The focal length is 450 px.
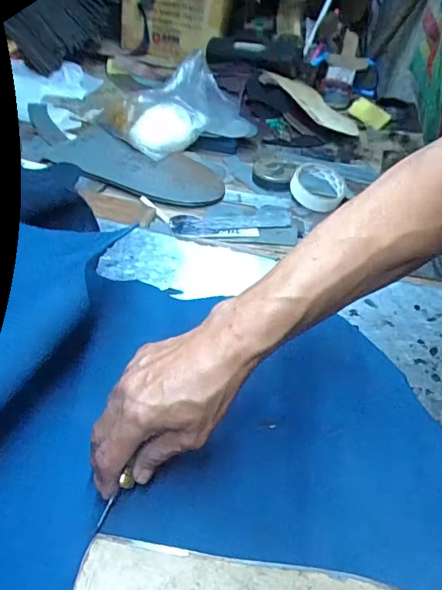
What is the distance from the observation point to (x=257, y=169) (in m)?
0.743

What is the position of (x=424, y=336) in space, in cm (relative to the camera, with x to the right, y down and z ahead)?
(22.4, 4.6, 49.4)

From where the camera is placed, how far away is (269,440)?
15.93 inches

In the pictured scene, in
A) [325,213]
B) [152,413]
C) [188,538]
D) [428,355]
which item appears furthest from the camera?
[325,213]

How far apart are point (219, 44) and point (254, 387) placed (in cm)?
86.4

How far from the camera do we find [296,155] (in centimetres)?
85.7

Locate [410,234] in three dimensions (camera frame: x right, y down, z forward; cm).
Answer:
(13.3, -4.3, 31.7)

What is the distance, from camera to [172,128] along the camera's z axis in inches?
31.98

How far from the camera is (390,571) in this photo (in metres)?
0.334

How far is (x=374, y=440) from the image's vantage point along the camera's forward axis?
41.2 cm

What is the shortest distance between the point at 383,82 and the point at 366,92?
0.046 m

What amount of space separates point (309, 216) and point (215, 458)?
0.427 m

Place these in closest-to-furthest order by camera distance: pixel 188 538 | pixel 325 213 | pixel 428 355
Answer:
pixel 188 538 < pixel 428 355 < pixel 325 213

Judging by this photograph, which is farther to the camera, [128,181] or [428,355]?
[128,181]

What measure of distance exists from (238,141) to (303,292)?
23.41 inches

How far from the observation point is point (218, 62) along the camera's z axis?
3.293 ft

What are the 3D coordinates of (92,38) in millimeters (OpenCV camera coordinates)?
(-283, -567, 994)

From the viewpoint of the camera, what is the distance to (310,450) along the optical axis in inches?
15.84

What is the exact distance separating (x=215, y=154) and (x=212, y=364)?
589 millimetres

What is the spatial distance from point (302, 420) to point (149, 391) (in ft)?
0.572

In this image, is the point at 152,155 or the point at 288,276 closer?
the point at 288,276

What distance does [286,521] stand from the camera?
356 millimetres

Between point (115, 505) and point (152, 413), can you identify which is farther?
point (115, 505)
